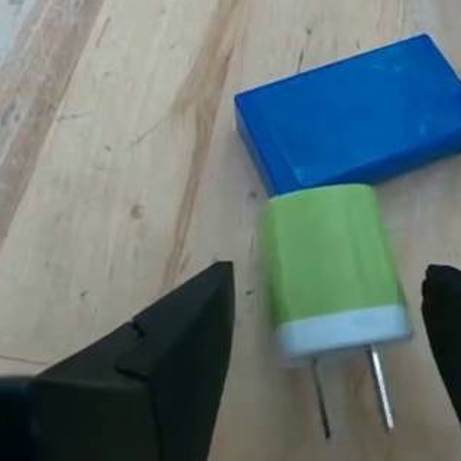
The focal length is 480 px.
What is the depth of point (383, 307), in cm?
9.7
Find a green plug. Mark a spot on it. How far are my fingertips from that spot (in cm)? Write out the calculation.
Where the fingertips would meet: at (326, 280), depth ≈ 10.9 cm
Green plug: at (332, 268), depth ≈ 10.0 cm
Ahead = object depth − fingertip depth = 10.0 − 10.9 = -0.9 cm
Right of the fingertips ≈ 0.0 cm
Down from the fingertips ≈ -0.4 cm
Total distance = √(ahead² + right² + down²) = √((-0.9)² + 0.0² + (-0.4)²) = 1.0 cm
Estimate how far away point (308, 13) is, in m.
0.161
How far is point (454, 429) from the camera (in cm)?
11.0
